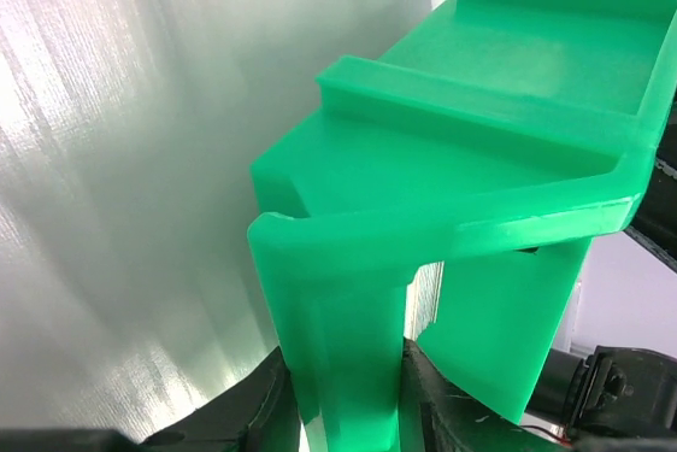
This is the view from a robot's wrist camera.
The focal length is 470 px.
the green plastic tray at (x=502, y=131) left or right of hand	Right.
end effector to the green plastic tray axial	0.006 meters.
